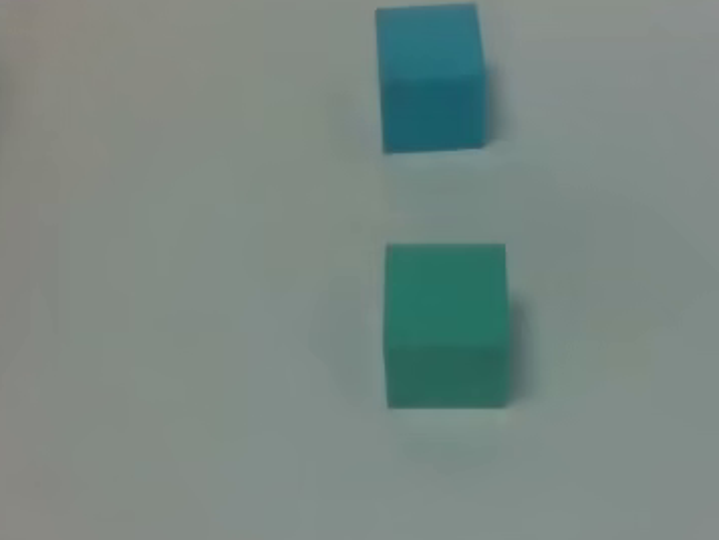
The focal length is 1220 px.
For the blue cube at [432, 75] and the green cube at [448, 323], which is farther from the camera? The blue cube
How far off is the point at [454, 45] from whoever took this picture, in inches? 18 in
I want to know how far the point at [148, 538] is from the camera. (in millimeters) 383 mm
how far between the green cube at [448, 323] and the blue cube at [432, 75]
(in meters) 0.11 m
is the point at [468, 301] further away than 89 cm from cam No
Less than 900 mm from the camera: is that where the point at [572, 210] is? Yes
